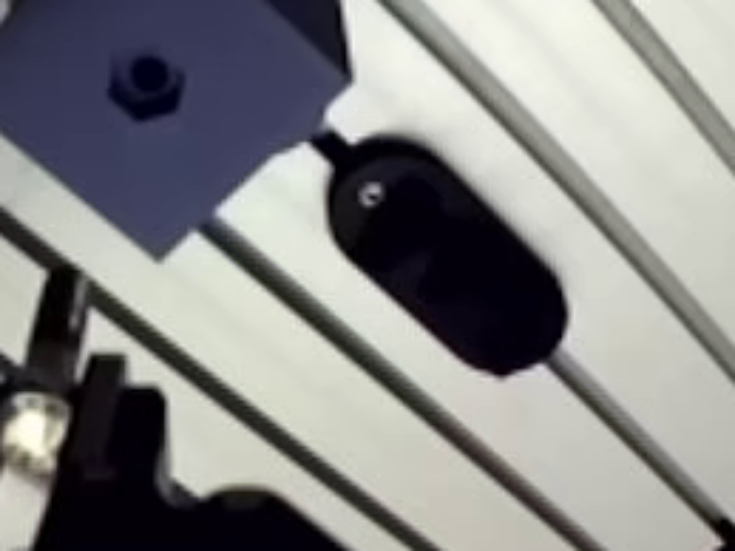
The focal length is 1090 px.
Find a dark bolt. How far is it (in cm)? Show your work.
Position in the image: (148, 80)
Edge pixels: (109, 88), (183, 88)
Apparent size = 183 - 109 = 74 px
True size ~ 1.9 cm
Depth = focal length * true size / apparent size = 1090 * 1.9 / 74 = 28.0 cm
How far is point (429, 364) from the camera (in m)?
0.397
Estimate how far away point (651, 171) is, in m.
0.351
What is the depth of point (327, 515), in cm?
44.0
